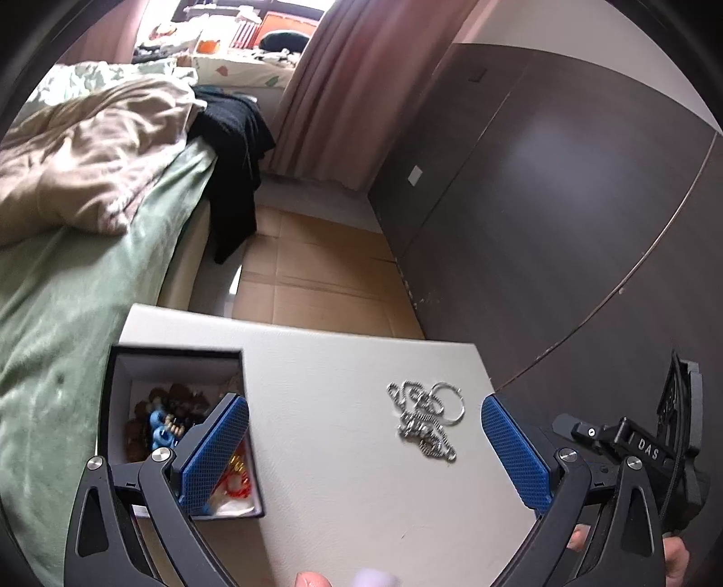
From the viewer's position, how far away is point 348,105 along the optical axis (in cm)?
113.3

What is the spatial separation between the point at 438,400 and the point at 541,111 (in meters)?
0.920

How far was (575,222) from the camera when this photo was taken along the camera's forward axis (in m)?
0.518

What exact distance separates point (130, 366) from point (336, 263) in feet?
3.271

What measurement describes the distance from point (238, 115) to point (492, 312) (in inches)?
40.31

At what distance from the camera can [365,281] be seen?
1110 millimetres

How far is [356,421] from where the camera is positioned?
0.244 m

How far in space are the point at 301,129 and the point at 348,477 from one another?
4.870ft

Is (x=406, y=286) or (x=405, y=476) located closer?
(x=405, y=476)

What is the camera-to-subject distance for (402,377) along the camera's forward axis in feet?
0.979

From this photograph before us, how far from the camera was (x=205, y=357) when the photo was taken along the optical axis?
0.171 m

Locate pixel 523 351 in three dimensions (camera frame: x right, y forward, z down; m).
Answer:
(0.420, 0.641, 0.100)

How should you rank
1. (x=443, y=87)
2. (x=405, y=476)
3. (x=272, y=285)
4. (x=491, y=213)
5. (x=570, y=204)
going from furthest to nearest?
(x=443, y=87) > (x=272, y=285) > (x=491, y=213) > (x=570, y=204) > (x=405, y=476)

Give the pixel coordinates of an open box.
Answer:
(118, 406)

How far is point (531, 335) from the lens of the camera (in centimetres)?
62.7

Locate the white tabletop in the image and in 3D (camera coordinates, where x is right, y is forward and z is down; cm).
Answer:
(326, 406), at (-3.4, 24.2, 8.4)

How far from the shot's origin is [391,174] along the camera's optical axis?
141.1 cm

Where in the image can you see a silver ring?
[452,404]

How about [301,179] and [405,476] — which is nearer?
[405,476]

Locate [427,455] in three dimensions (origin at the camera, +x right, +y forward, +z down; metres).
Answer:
(0.063, 0.246, 0.141)

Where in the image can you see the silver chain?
(422, 422)
